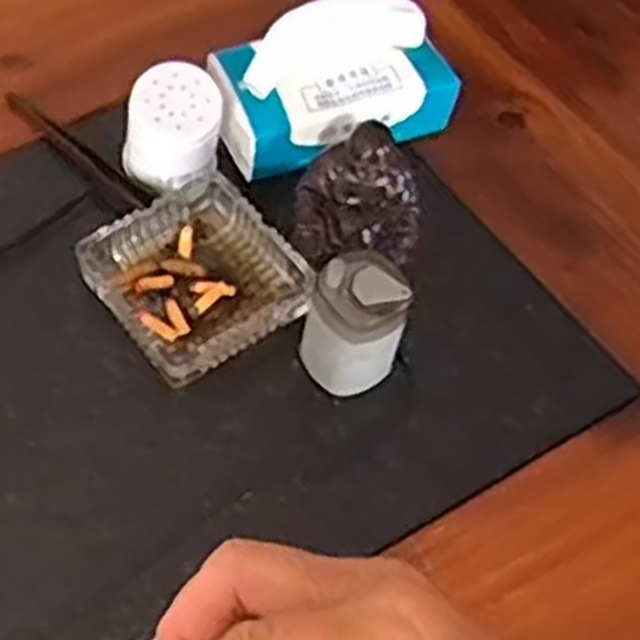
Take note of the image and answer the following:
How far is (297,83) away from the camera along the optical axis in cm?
70.0

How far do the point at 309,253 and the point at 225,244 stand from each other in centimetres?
6.7

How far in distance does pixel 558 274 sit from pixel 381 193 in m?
0.145

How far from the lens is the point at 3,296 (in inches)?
26.02

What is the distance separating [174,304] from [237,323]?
1.89 inches

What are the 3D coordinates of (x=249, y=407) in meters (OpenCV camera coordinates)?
(-0.046, 0.057, 0.640)

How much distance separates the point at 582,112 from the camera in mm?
804

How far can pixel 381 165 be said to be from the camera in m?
0.647

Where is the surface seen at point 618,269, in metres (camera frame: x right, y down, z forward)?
(0.200, -0.033, 0.726)

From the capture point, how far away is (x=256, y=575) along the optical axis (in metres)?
0.274

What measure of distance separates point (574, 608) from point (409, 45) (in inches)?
15.70

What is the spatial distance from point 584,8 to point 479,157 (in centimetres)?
18.6

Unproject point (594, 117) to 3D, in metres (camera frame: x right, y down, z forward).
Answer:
(0.202, -0.151, 0.803)

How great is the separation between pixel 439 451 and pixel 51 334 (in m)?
0.265

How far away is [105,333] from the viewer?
656 mm

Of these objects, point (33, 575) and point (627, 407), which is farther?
point (627, 407)

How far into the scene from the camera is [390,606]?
25.1 cm

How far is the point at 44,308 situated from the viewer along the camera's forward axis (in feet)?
2.171

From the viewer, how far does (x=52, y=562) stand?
56.2 cm
